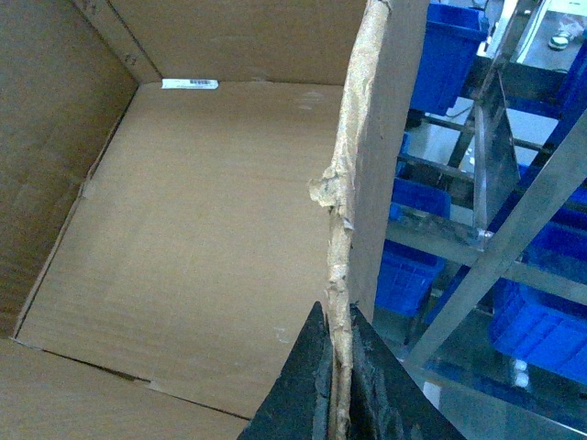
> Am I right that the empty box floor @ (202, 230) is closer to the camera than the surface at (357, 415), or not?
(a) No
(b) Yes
a
